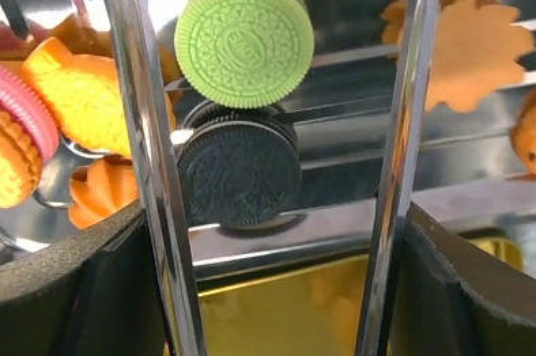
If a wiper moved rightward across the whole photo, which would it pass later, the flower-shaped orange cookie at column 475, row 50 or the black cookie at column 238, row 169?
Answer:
The flower-shaped orange cookie
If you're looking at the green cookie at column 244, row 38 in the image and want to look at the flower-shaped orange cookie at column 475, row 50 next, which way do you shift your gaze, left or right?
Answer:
Right
